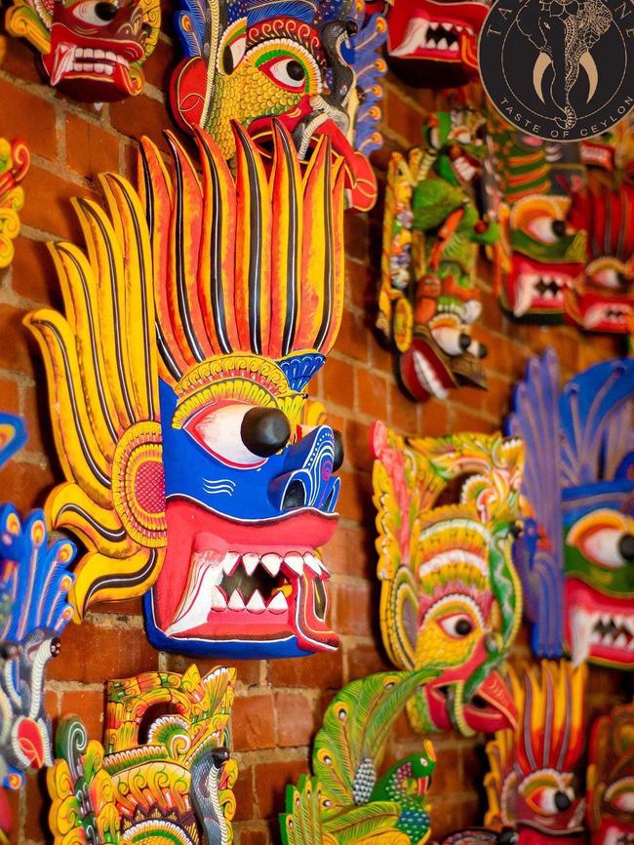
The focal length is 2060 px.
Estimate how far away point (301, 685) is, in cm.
255.1
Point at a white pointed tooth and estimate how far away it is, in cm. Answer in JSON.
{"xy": [197, 592], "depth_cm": 221.9}
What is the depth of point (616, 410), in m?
3.385
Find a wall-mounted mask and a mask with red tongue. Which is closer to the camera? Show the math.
Wall-mounted mask: pixel (203, 398), depth ≈ 226.6 cm
Mask with red tongue: pixel (448, 572), depth ≈ 279.4 cm
Comparison: 226.6 < 279.4
Answer: wall-mounted mask
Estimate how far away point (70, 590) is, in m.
2.068
